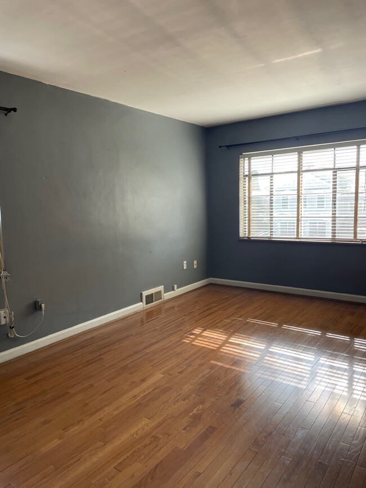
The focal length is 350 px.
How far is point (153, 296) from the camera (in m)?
4.879
